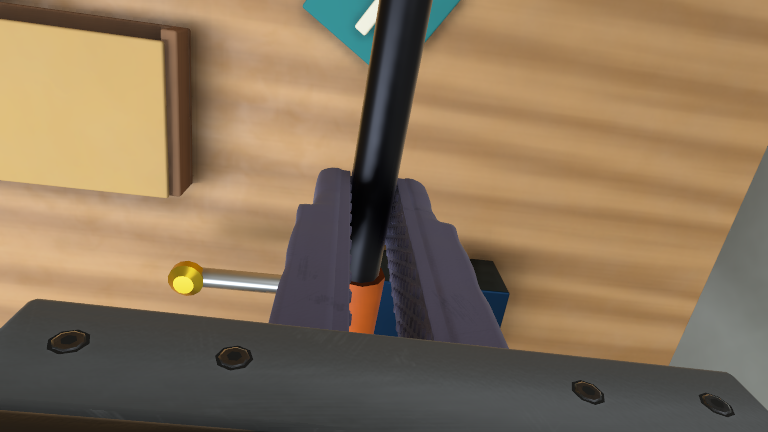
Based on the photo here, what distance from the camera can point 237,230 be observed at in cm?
46.1

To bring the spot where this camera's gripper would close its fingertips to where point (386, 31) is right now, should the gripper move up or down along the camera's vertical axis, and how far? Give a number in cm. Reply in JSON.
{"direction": "up", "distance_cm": 5.0}

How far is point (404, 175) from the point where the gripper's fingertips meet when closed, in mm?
265

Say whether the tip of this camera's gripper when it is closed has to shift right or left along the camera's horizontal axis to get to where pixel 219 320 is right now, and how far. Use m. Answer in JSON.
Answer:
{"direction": "left", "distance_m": 0.018}

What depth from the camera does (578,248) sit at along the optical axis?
0.485 m

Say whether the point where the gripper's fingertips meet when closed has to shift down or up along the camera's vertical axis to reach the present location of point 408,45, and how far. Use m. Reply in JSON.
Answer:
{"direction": "up", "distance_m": 0.047}

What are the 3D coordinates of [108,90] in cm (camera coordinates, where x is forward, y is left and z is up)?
(36.8, 20.3, 9.3)

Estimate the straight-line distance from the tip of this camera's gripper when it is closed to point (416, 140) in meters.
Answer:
0.259

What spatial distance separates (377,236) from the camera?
0.578 ft

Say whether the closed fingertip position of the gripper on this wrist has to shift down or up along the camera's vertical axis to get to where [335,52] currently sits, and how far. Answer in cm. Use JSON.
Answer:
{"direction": "up", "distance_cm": 12.8}

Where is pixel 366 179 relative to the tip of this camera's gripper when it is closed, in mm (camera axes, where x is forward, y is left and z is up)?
(-19, 0, 8)

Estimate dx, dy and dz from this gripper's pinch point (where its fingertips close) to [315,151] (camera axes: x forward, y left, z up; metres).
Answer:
(0.249, 0.054, 0.052)

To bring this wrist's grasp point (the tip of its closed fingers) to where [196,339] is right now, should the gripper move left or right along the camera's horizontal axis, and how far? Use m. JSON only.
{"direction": "left", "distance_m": 0.020}

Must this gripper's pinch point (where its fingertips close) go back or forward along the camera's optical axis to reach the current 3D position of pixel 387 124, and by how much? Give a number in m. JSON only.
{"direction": "back", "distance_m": 0.027}

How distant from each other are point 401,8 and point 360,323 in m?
0.110

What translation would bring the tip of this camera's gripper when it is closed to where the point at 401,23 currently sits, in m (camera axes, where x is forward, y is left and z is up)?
(-0.039, -0.011, 0.052)

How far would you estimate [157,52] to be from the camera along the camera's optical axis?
35.9 centimetres

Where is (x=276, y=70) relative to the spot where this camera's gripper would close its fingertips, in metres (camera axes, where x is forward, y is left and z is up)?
(0.221, 0.082, 0.114)
